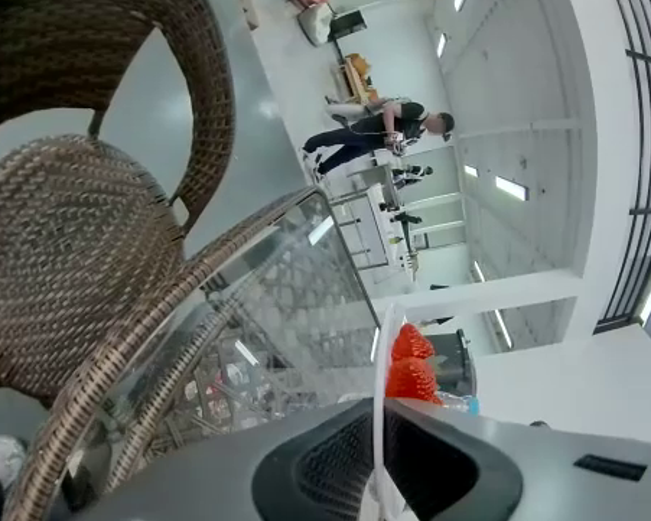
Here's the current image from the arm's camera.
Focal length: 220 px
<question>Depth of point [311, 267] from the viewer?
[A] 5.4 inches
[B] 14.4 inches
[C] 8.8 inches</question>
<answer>B</answer>
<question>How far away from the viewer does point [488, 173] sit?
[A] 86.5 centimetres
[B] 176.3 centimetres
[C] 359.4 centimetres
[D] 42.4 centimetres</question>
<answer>C</answer>
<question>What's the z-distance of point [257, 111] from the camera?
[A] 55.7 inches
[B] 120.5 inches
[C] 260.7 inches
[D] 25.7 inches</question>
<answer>A</answer>
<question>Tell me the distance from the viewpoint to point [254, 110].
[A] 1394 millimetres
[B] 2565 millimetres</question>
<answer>A</answer>
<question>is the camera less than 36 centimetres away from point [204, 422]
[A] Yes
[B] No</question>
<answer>A</answer>
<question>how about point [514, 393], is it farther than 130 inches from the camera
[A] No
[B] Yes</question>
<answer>A</answer>
